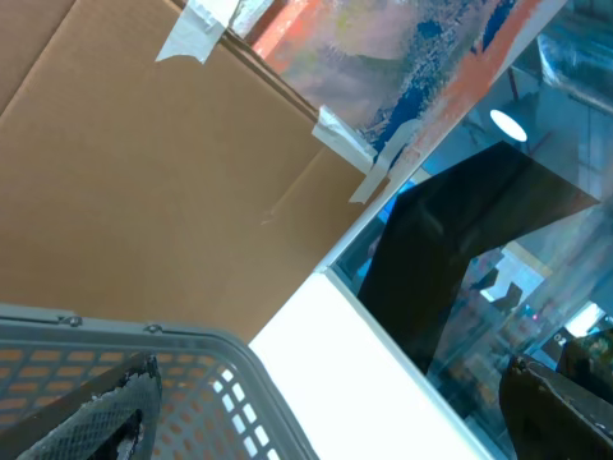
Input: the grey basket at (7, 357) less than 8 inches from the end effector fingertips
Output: no
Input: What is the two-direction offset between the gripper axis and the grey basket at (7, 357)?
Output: 12.0 inches left / 8.2 inches down
